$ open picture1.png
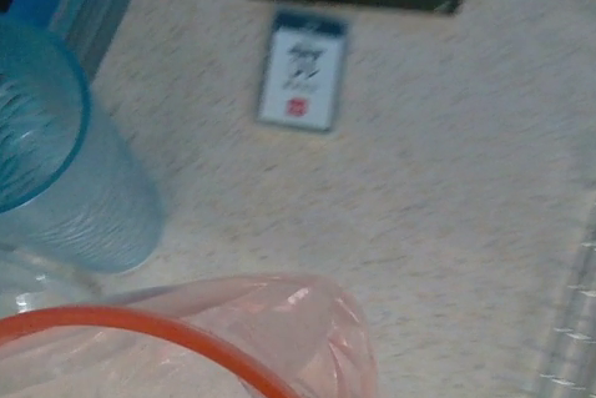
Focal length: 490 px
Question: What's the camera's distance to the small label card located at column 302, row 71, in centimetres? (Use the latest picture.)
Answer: 32.5

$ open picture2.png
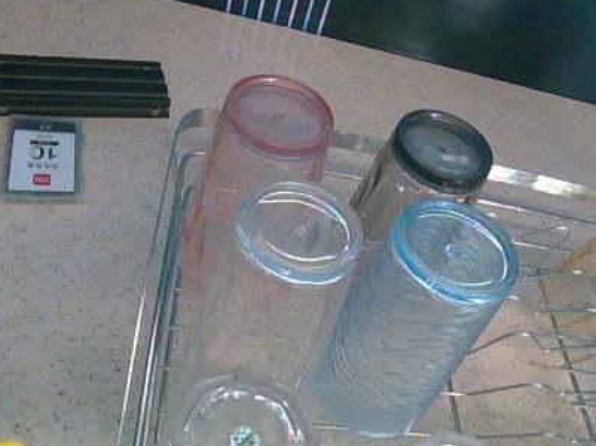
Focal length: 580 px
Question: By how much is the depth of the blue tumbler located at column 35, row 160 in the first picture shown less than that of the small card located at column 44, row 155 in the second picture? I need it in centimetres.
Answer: 18.5

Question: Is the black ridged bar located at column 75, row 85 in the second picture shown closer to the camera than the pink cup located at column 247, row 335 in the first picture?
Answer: No

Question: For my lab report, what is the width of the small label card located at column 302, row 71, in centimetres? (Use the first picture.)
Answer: 5.2

